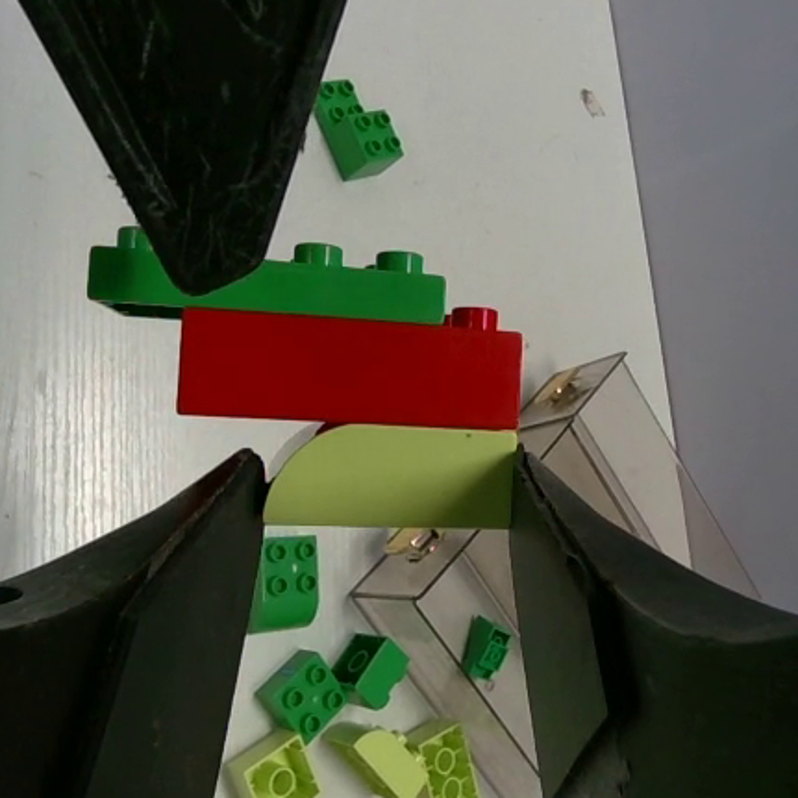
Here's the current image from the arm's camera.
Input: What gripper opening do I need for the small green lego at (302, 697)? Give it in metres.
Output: 0.036 m
